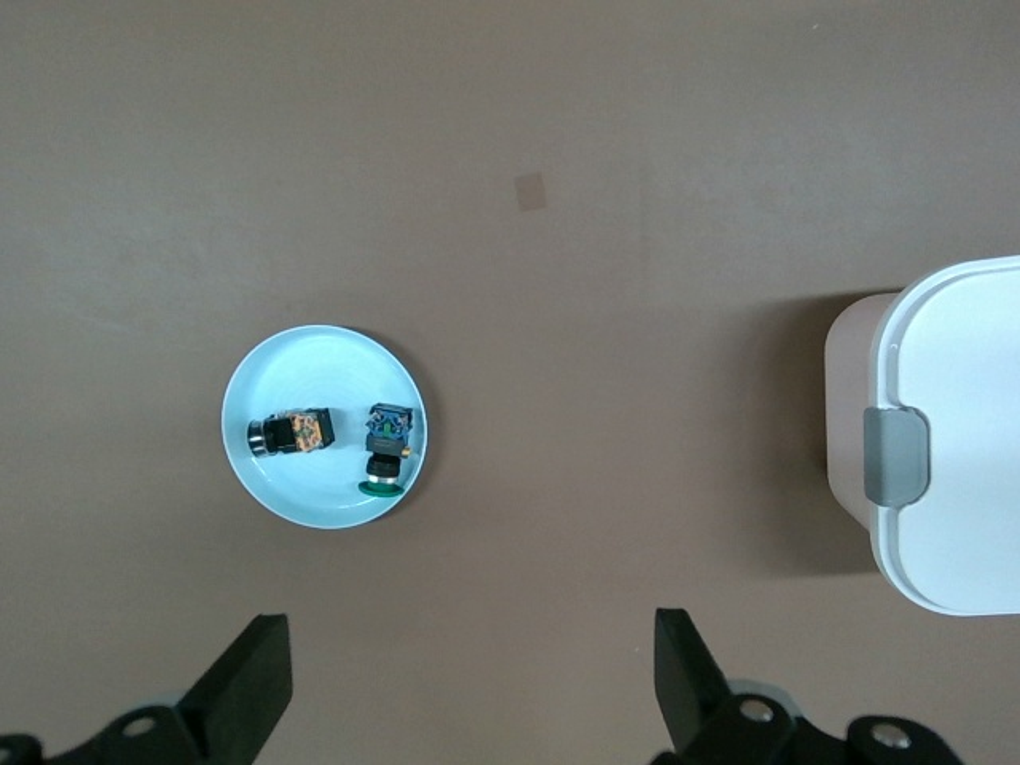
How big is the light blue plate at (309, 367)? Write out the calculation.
Actual size ~ 18.5 cm
Opposite edges: (222, 427), (426, 427)
Size in pixels = 426 - 222 = 204 px
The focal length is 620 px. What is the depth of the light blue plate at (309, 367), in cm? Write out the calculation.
Distance = focal length * actual size / size in pixels = 620 * 18.5 / 204 = 56.2 cm
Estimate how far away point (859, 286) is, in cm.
52.4
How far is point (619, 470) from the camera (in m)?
0.559
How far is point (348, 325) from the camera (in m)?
0.551
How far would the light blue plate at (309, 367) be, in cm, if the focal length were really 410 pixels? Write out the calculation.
Distance = focal length * actual size / size in pixels = 410 * 18.5 / 204 = 37.2 cm
